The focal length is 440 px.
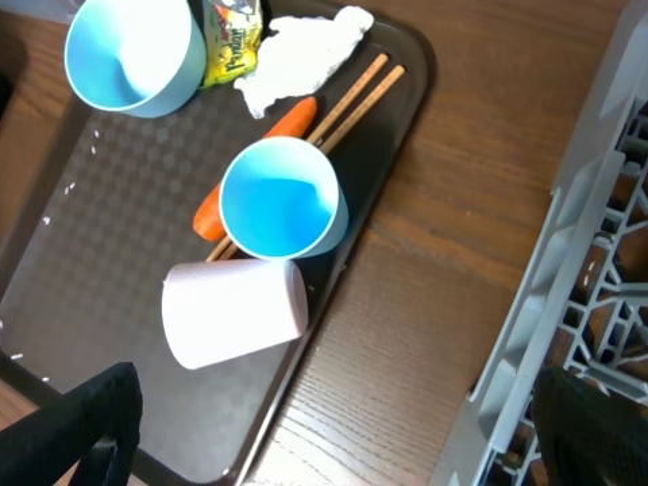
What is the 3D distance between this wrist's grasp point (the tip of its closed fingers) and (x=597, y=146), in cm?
21.9

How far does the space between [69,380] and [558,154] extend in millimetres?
440

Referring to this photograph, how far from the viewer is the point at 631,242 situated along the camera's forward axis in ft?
0.93

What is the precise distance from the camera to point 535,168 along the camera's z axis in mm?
311

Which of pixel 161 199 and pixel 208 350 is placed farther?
pixel 161 199

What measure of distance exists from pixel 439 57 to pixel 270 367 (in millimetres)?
276

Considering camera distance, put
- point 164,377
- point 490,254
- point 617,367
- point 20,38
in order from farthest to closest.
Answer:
point 20,38
point 164,377
point 490,254
point 617,367

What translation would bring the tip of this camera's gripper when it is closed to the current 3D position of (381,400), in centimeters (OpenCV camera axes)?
(3.9, 8.1, 22.6)

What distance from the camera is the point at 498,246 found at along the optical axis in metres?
0.31

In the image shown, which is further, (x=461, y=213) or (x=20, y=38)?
(x=20, y=38)

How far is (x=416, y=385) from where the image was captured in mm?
315

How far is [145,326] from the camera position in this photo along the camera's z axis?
0.38 meters

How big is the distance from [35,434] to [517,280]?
29.8 centimetres

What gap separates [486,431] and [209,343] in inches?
6.85

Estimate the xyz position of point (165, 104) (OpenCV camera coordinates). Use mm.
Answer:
(-130, -114, 365)

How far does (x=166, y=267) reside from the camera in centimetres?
37.7

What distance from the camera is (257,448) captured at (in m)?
0.34

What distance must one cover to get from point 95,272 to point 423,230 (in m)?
0.29

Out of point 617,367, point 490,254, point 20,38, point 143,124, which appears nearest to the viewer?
point 617,367

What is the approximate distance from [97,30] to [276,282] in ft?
0.92

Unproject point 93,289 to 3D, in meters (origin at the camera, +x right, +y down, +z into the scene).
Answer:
(-0.202, 0.041, 0.393)

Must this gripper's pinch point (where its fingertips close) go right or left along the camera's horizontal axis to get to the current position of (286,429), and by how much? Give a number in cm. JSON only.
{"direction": "left", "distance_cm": 3.2}

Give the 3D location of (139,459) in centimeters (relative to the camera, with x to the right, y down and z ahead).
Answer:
(-14.9, 17.6, 36.1)

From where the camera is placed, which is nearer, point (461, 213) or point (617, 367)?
point (617, 367)

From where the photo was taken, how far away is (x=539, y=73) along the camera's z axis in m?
0.32

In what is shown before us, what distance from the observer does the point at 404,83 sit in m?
0.34

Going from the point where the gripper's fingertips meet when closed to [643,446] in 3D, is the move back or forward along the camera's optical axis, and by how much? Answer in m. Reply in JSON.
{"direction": "back", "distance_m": 0.029}
